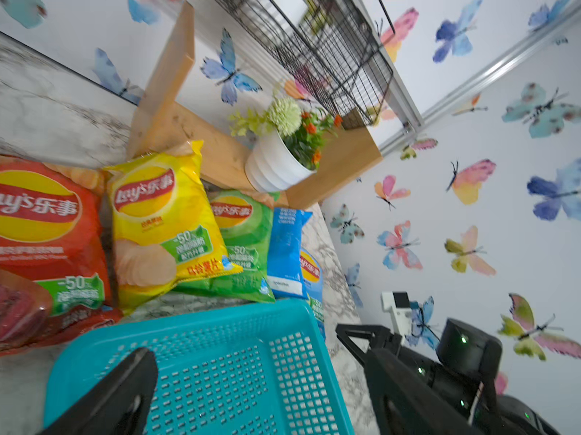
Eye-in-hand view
Gripper pointing at the white flower pot @ x=275, y=171 with under 3.8 centimetres of offset from its axis? Return JSON. -> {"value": false}
How far away along the pointing direction is the yellow bag @ x=171, y=249 from the gripper fingertips? Measure in centimeters. Return JSON. -> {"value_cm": 18.9}
How far forward is the green chip bag @ x=243, y=216, measured from the fingertips along where the gripper points? Measure in centimeters. Return JSON. -> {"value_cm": 30.0}
Distance the end effector must still advance to draw level with the white flower pot @ x=275, y=171? Measure in centimeters. Return JSON. -> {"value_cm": 40.0}
Relative to the TCP, is the green chip bag @ x=243, y=216 off to the right? Return JSON. -> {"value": false}
which way to nudge the arm for the yellow bag @ x=171, y=249, left or right
Return JSON. -> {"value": "left"}
